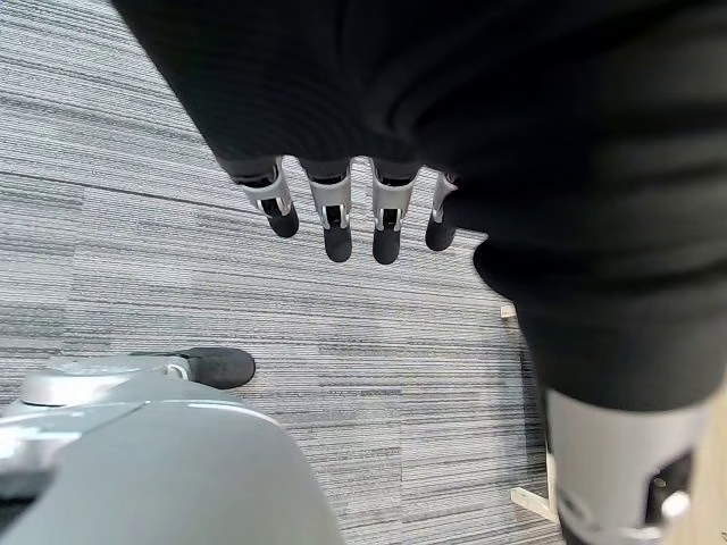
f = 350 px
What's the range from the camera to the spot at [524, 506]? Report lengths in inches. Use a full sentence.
The distance from the camera to the spot at [524, 506] is 29.1 inches.
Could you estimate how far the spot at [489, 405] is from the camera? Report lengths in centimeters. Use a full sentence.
From the lens, the spot at [489, 405] is about 71.6 centimeters away.
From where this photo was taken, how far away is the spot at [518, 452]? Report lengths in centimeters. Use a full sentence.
The camera is separated from the spot at [518, 452] by 74.1 centimeters.
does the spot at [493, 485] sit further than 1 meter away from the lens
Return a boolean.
False
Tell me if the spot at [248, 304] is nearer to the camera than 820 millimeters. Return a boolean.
True
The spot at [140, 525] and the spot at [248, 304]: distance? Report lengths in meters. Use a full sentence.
The spot at [140, 525] and the spot at [248, 304] are 0.420 meters apart.
